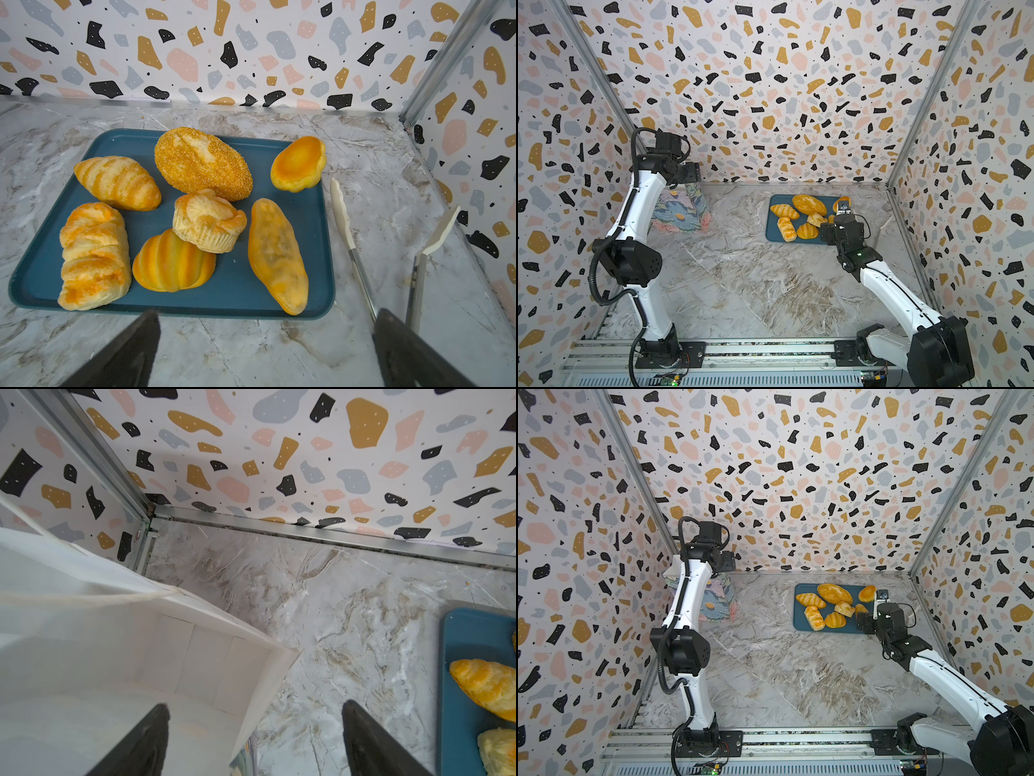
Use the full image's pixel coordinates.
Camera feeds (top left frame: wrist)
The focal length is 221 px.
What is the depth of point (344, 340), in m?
0.256
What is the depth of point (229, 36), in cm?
39.4
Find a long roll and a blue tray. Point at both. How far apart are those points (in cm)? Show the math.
Long roll: pixel (277, 256), depth ~ 25.8 cm
Blue tray: pixel (229, 297), depth ~ 26.8 cm
Offset in the image plane ~ 7.5 cm
Depth offset = 26.8 - 25.8 = 1.0 cm
Distance = sqrt(offset in the image plane**2 + depth offset**2) = sqrt(7.5**2 + 1.0**2) = 7.6 cm
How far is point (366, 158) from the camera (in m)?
0.414
